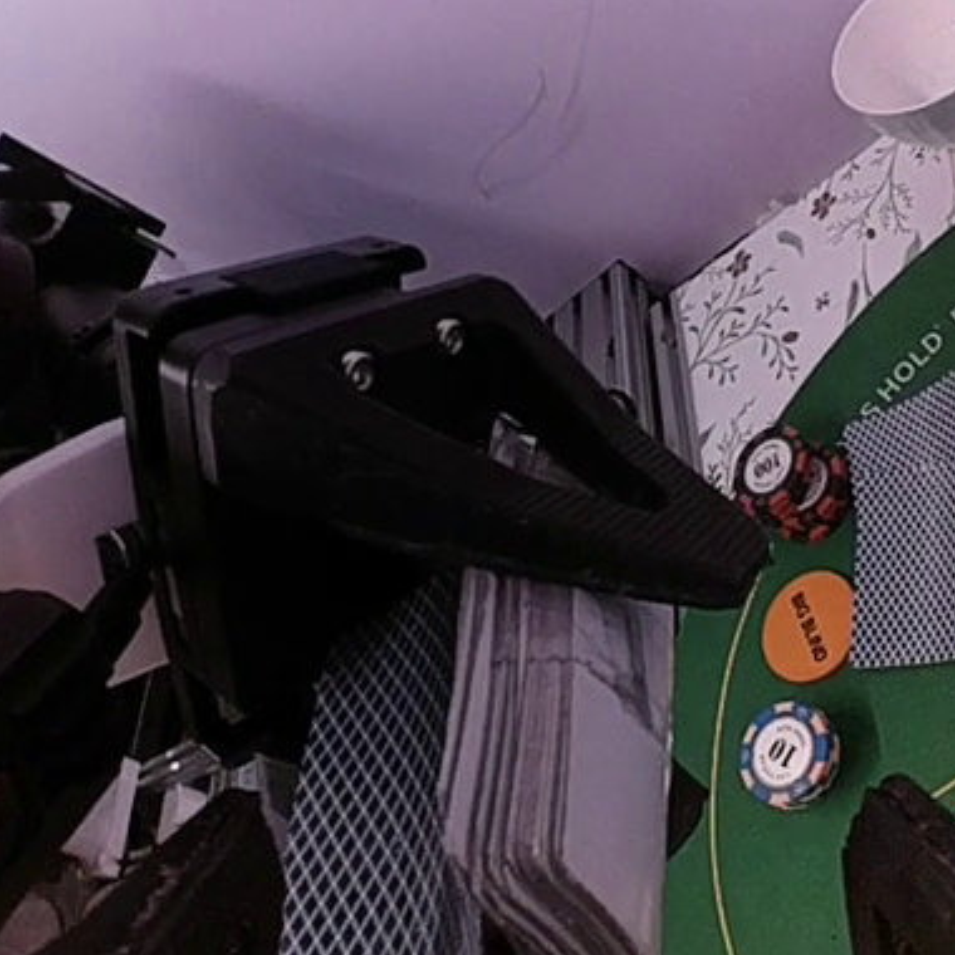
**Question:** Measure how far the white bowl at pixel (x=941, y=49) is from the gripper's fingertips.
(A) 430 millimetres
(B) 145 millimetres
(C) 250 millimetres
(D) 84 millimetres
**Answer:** A

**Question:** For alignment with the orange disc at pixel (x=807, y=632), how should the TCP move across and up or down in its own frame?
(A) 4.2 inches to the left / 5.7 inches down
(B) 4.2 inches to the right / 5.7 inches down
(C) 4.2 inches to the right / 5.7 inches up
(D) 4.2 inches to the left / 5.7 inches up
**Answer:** B

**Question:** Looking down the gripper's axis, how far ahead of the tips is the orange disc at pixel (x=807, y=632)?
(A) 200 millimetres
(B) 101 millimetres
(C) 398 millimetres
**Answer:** A

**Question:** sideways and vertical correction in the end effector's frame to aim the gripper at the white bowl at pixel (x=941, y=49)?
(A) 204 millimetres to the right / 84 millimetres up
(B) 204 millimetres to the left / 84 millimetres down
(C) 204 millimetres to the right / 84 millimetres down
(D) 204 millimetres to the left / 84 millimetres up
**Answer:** A

